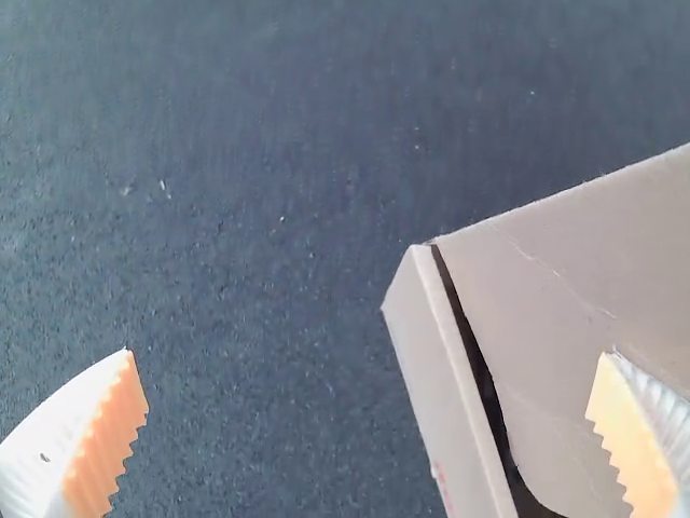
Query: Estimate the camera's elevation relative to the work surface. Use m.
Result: ~0.257 m
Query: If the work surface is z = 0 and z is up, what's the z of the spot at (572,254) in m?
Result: ~0.109 m
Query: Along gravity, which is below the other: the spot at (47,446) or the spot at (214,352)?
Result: the spot at (214,352)
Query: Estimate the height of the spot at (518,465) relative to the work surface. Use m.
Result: ~0.088 m
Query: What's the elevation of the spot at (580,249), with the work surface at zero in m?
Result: ~0.109 m
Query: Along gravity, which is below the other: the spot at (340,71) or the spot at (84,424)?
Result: the spot at (340,71)
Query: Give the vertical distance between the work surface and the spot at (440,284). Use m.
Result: ~0.083 m
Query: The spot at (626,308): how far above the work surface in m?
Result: ~0.110 m
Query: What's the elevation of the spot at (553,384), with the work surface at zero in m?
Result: ~0.099 m
